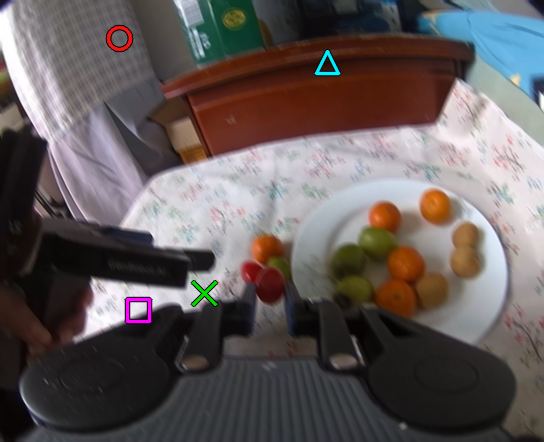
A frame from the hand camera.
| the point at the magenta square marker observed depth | 24.4 cm |
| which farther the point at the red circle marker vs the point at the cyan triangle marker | The point at the red circle marker |
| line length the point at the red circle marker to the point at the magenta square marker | 62.4 cm |
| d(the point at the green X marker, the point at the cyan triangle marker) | 33.4 cm |
